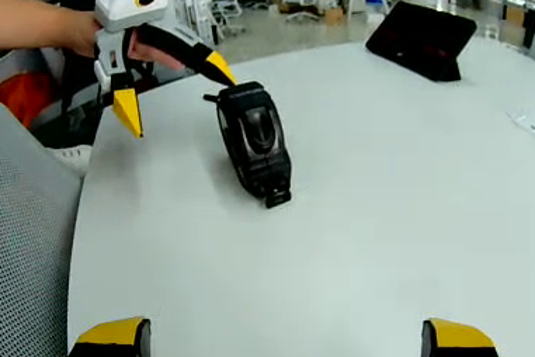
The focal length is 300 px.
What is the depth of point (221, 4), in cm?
423.3
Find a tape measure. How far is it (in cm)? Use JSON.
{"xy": [254, 141], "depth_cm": 23.2}
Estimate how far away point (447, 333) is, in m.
0.089
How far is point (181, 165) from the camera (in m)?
0.312
